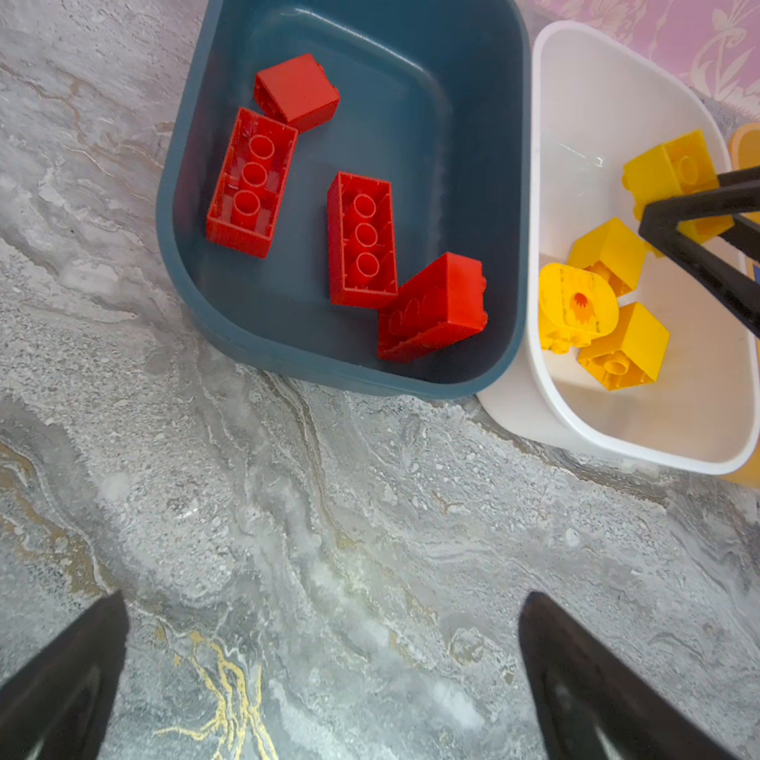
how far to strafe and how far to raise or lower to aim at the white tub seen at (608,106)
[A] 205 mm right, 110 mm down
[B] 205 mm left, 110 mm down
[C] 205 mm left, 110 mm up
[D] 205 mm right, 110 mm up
D
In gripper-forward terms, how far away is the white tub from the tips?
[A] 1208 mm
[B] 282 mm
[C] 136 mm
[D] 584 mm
B
